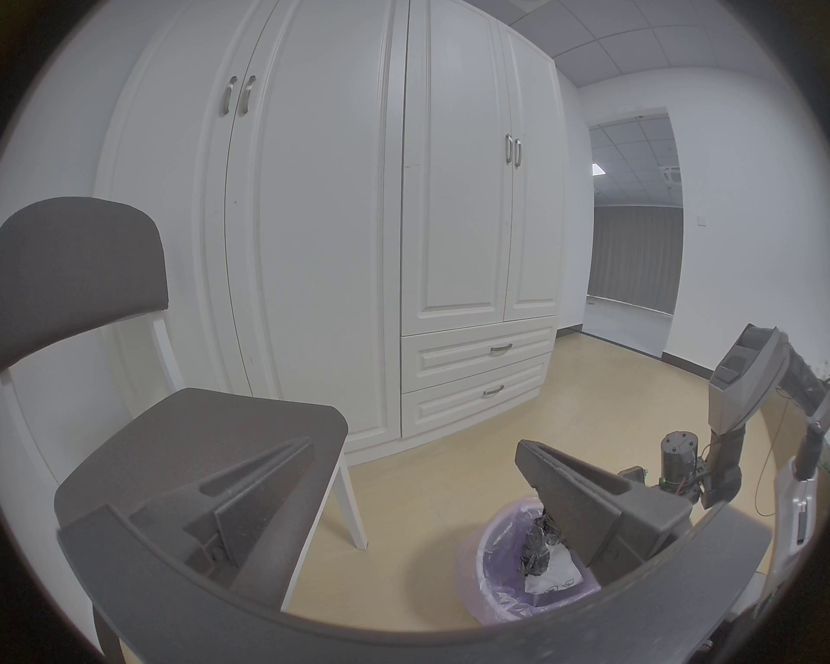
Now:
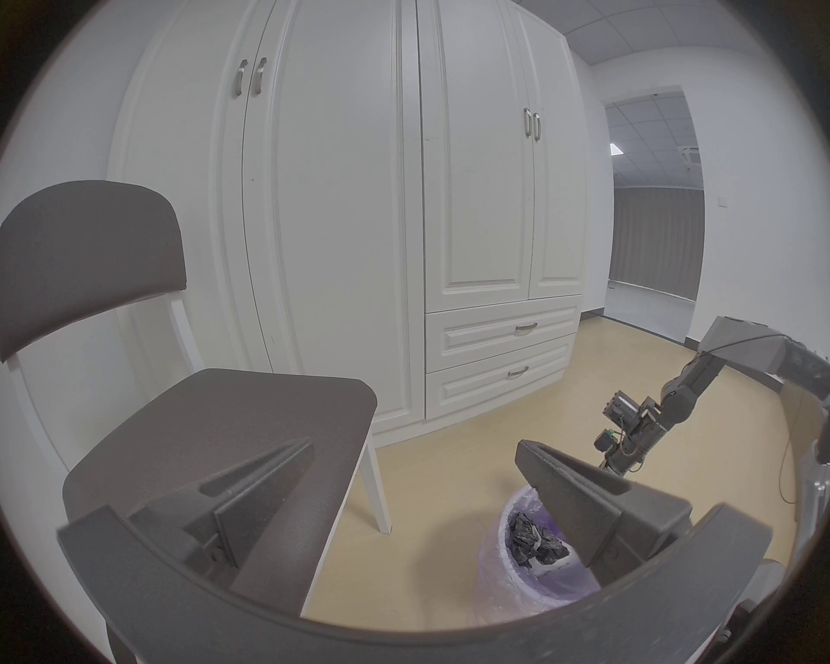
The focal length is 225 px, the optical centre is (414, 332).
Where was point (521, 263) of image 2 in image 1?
[497, 287]
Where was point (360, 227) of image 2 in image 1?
[338, 253]
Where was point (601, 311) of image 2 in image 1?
[579, 328]
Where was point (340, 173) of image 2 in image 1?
[321, 199]
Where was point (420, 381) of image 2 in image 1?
[396, 401]
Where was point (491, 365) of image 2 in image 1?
[466, 385]
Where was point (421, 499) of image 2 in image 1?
[396, 516]
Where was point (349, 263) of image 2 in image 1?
[327, 287]
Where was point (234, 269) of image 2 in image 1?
[215, 290]
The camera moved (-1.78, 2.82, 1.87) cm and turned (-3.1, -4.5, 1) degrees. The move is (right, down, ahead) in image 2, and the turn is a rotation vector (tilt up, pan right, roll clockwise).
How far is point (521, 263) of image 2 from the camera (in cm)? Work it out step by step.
In image 1: (497, 287)
Lens distortion: too large to triangulate
Estimated depth ≈ 66.9 cm
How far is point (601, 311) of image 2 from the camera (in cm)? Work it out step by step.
In image 1: (579, 328)
Lens distortion: too large to triangulate
Estimated depth ≈ 204.6 cm
